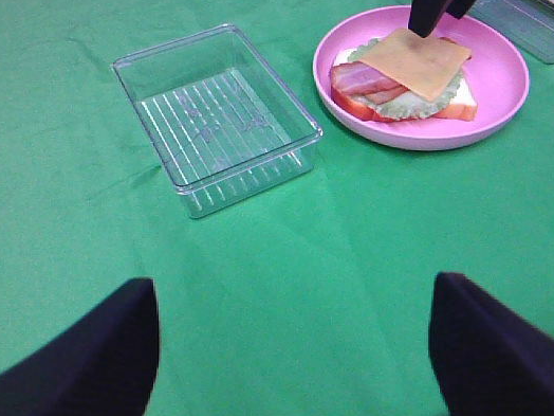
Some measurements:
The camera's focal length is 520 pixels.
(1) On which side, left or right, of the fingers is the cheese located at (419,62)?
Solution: Right.
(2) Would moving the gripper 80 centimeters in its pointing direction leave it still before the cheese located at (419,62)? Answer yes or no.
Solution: No.
